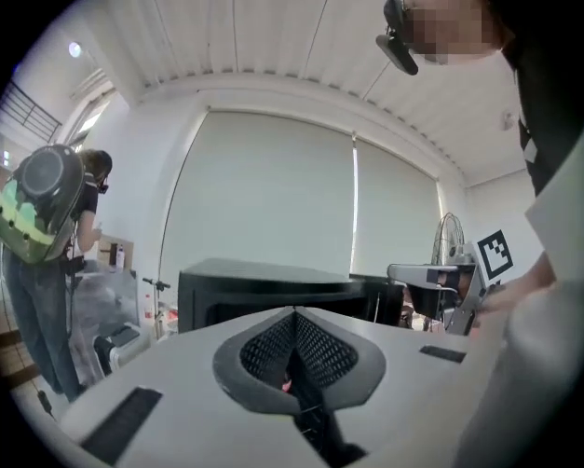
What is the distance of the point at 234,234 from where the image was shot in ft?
3.773

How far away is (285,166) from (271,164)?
0.136 metres

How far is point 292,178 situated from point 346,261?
94.6 centimetres

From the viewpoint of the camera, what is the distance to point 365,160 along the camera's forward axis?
1.459m

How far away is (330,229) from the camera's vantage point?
50.51 inches

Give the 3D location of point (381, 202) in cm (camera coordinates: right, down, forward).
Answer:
(102.0, -36.0, 142.2)

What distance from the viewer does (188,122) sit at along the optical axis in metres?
1.022

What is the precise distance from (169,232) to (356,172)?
1997mm

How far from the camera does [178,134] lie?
3.120ft

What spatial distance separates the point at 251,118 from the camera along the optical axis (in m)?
1.294

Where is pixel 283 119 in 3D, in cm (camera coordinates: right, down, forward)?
(-9.7, -131.2, 134.9)

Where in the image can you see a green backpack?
(41, 207)

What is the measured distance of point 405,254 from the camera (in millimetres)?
1409

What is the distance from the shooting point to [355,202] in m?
1.360

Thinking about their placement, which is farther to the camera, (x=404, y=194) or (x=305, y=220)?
(x=404, y=194)

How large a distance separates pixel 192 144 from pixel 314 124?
1.390 meters
